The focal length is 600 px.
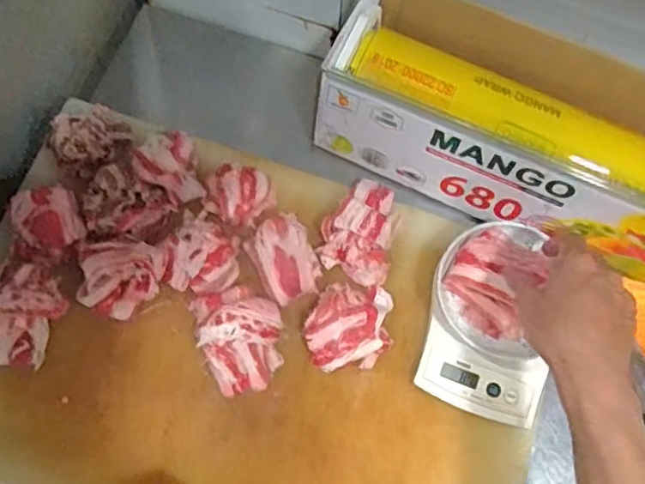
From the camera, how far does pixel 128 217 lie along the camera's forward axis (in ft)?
2.03

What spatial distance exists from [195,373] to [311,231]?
0.19 m

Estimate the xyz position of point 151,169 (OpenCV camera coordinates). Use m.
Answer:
(-0.180, -0.076, 0.627)

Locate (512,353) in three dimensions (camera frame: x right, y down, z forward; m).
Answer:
(0.181, 0.107, 0.567)

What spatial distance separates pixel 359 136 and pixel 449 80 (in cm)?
10.7

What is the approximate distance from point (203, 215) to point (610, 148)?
0.42 metres

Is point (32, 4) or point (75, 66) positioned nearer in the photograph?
point (32, 4)

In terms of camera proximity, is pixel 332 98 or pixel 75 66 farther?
pixel 75 66

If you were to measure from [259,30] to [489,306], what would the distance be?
44.4 cm

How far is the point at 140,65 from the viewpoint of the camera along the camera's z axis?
71.4cm

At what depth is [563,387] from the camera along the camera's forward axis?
0.40 m

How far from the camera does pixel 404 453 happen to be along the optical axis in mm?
574

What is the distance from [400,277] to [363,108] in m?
0.18

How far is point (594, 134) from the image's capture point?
0.59m

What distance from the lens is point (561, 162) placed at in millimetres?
587

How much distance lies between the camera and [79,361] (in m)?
0.59

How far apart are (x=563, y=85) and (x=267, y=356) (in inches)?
16.31

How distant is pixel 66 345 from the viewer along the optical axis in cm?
59.2

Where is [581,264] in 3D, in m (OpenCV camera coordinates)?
(0.196, 0.017, 0.452)

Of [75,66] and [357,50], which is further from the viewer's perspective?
[75,66]

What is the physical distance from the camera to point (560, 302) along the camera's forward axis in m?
0.43
